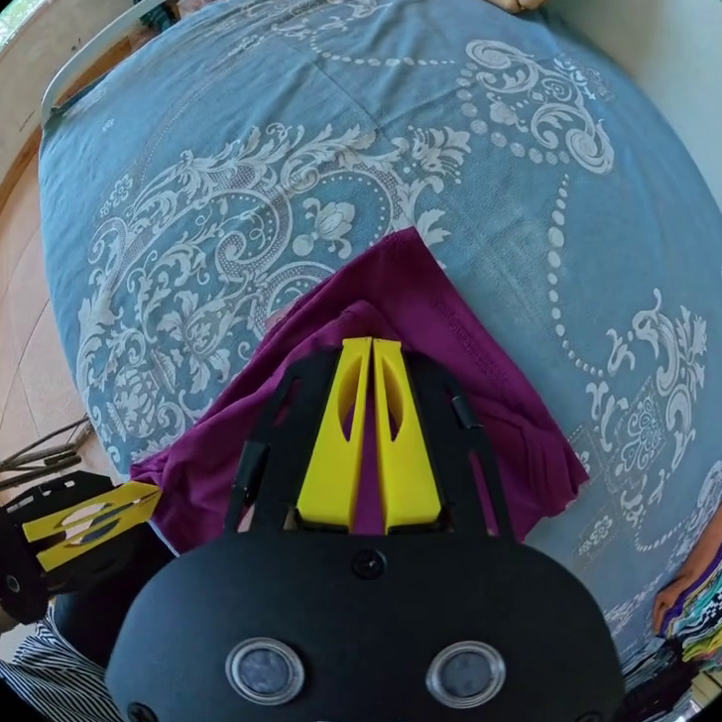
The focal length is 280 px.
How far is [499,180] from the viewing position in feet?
1.00

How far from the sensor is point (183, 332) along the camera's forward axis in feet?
1.06

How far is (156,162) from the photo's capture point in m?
0.32

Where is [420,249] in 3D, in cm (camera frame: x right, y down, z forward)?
(6.0, -11.5, 26.9)

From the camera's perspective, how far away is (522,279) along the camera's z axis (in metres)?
0.31

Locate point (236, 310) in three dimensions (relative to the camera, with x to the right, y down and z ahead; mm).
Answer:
(-154, -61, 321)

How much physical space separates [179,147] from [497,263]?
519 mm

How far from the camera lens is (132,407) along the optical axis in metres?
0.33

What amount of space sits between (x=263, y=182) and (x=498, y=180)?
31.9 cm

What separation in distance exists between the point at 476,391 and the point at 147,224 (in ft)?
1.67

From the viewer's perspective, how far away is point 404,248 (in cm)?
26.6

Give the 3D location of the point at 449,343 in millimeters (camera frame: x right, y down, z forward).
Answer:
(94, -18, 285)

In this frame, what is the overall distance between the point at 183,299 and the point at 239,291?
3.34 inches

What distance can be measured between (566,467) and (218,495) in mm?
412

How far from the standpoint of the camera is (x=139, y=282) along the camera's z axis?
321mm

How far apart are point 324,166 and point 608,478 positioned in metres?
0.63

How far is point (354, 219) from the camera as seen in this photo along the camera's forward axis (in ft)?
1.03

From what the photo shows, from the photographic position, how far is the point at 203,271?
0.32 metres
